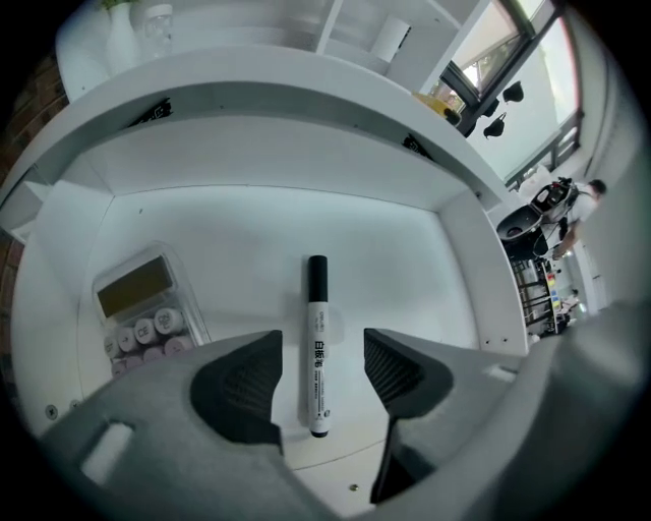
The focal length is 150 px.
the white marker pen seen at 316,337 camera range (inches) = 4.5
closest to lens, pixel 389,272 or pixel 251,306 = pixel 251,306
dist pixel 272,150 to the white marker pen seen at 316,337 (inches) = 6.8
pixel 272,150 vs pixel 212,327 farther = pixel 272,150
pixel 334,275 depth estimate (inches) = 5.8
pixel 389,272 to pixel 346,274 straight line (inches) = 2.2
